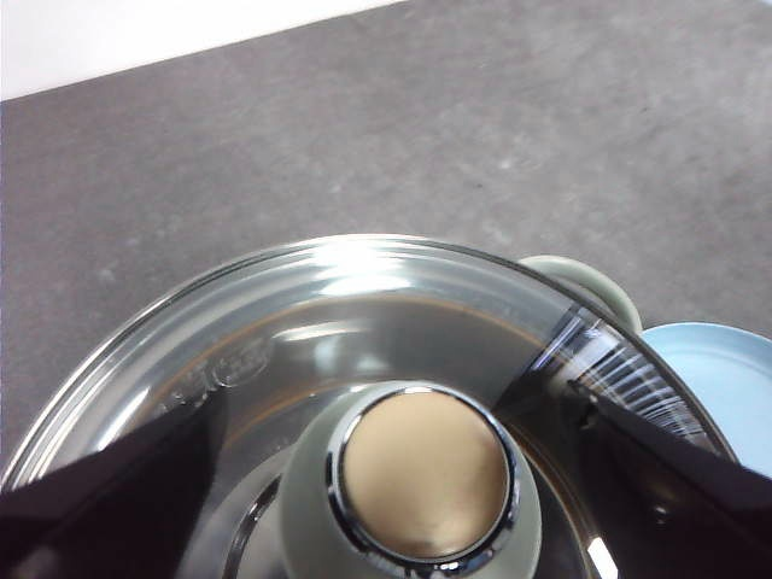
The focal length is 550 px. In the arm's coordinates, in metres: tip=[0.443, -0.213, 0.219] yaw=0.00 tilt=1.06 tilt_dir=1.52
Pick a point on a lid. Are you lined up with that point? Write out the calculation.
Lid: pixel (291, 326)
Going straight down, the gripper lands at: (392, 413)
Error right in the picture ≈ -0.037 m
Error up in the picture ≈ 0.067 m
Picture right, in the arm's axes = (cos(yaw), sin(yaw)) = (cos(0.00), sin(0.00)) = (1.000, 0.000)
Picture up, in the arm's axes = (-sin(yaw), cos(yaw)) = (0.000, 1.000)
Move = error right × picture right + error up × picture up = -0.037 × (1.000, 0.000) + 0.067 × (0.000, 1.000) = (-0.037, 0.067) m
Goal = tip + move = (0.443, -0.213) + (-0.037, 0.067) = (0.406, -0.146) m
Length of the move = √((-0.037)² + 0.067²) = 0.077 m
Lined up (within 0.02 m)? 0.077 ≥ 0.02, so no
